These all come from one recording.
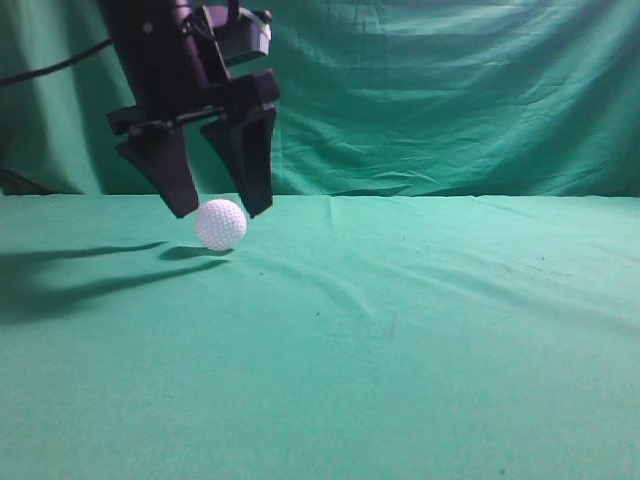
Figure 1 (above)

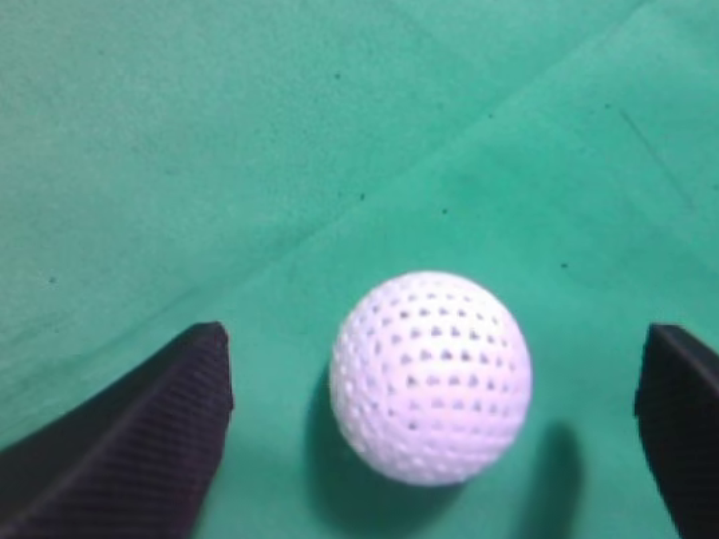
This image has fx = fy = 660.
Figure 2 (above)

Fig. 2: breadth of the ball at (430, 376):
3.8 cm.
